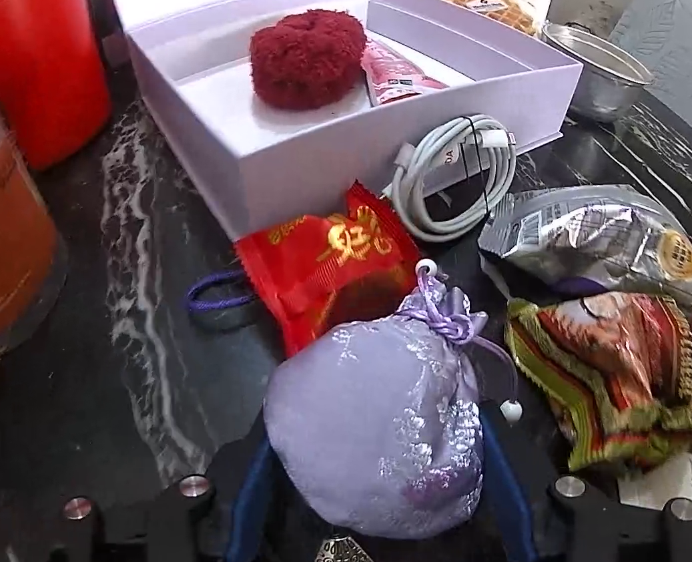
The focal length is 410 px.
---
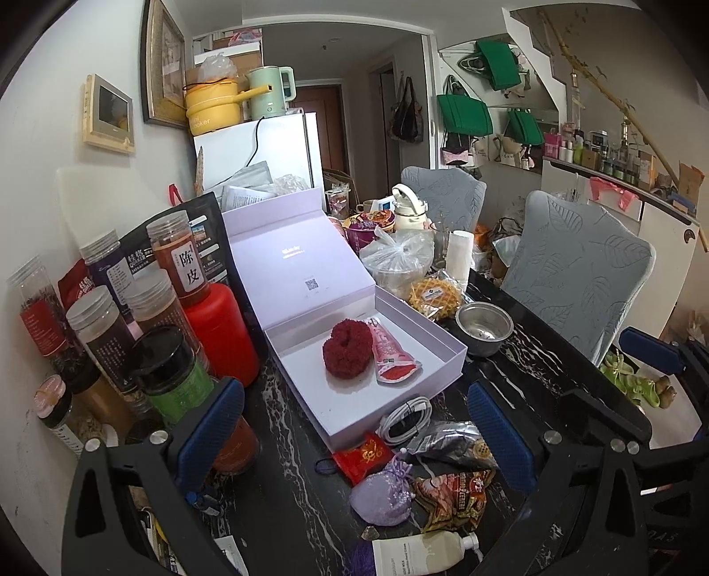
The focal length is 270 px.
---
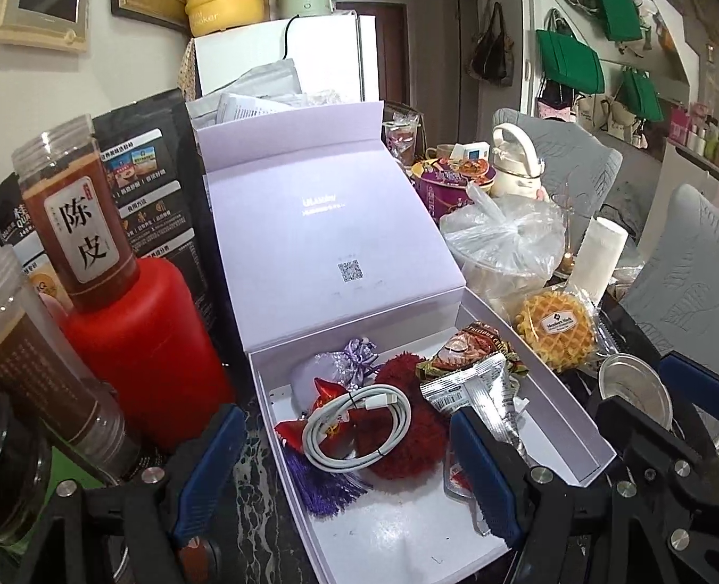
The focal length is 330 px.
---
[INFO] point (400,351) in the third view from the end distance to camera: 10 centimetres
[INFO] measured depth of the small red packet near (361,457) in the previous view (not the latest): 26 centimetres
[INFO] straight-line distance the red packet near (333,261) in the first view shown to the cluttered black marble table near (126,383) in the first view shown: 9 centimetres
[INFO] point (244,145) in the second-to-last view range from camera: 88 centimetres
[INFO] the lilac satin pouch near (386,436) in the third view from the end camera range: 9 centimetres
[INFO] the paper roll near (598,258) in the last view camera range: 32 centimetres
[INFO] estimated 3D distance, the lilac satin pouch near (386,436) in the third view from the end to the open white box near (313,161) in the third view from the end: 10 centimetres
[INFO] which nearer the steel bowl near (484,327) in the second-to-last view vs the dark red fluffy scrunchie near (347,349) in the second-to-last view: The dark red fluffy scrunchie
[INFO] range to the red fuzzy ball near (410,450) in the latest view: 20 centimetres
